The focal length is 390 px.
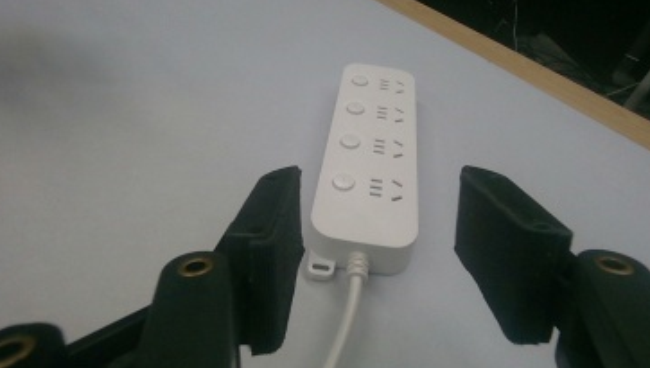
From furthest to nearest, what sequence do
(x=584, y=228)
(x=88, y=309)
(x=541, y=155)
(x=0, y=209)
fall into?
(x=541, y=155) → (x=584, y=228) → (x=0, y=209) → (x=88, y=309)

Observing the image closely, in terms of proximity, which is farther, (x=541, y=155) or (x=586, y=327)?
(x=541, y=155)

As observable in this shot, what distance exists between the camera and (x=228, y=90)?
373 millimetres

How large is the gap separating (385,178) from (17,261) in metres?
0.230

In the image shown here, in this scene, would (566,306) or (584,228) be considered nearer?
(566,306)

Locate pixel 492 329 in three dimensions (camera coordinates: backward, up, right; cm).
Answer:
(-23.3, -8.7, 10.1)

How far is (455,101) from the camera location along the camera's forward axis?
1.294 ft

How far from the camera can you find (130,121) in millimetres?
331

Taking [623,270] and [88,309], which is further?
[88,309]

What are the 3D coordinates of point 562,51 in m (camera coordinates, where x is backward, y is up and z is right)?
(-1.871, 0.662, 1.186)

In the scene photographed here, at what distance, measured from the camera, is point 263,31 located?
0.462 metres

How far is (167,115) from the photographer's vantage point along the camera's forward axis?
340 millimetres

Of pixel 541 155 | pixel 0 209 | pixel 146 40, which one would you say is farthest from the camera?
pixel 146 40

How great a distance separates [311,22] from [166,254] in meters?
0.356

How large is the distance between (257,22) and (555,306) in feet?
1.562

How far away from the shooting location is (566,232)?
7.0 cm

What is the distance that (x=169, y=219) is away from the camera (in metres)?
0.266

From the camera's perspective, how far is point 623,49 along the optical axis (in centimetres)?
161.4

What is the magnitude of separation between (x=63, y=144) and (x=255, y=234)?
302 millimetres

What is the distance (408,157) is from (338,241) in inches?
3.61

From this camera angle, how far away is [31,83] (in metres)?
0.353

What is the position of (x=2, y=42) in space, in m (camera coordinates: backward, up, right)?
(-0.392, 0.141, -0.319)

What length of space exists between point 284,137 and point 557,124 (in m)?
0.273
